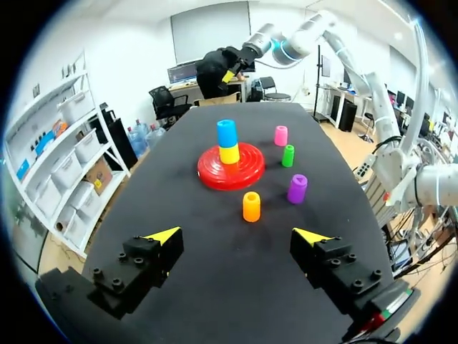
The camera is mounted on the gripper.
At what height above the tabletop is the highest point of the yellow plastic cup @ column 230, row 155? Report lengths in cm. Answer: about 6.1 cm
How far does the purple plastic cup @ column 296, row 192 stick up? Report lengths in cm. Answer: about 5.2 cm
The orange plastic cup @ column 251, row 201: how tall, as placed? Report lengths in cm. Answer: about 5.1 cm
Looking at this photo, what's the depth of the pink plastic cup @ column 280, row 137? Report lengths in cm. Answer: about 43.9 cm
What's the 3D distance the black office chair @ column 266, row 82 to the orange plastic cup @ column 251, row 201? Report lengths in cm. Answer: about 228.9 cm
